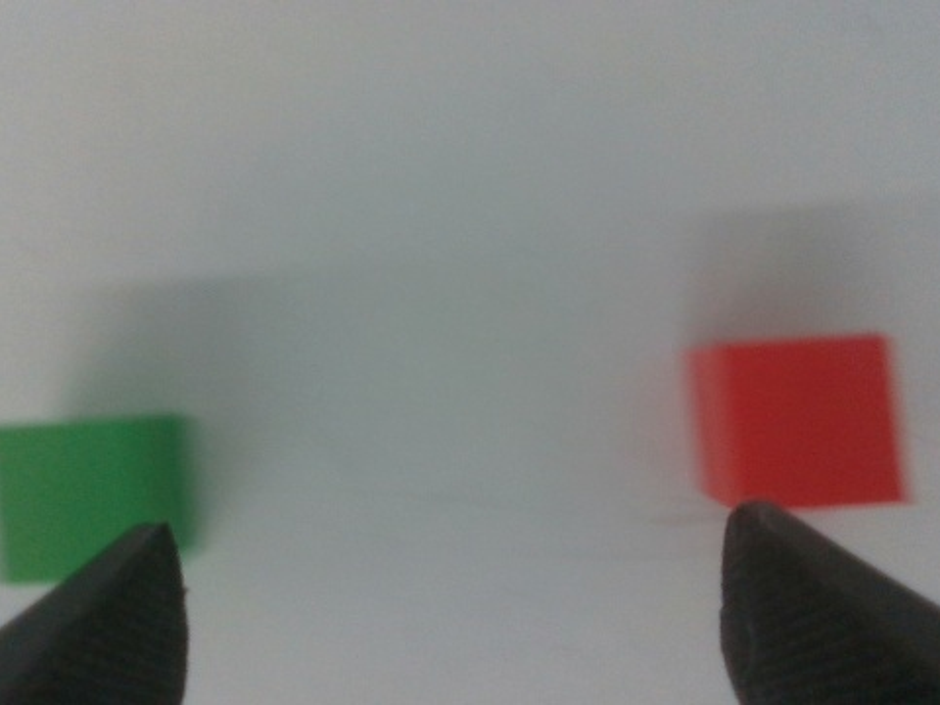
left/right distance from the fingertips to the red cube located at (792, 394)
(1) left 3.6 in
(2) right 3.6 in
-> 2
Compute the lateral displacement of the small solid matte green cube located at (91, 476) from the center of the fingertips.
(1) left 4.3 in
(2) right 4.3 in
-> 1
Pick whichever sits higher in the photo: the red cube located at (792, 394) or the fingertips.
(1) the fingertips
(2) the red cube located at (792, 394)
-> 2
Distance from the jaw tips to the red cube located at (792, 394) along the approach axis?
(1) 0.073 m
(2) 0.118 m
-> 2
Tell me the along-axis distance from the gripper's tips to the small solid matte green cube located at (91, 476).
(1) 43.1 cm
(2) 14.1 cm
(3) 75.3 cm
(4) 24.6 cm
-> 2
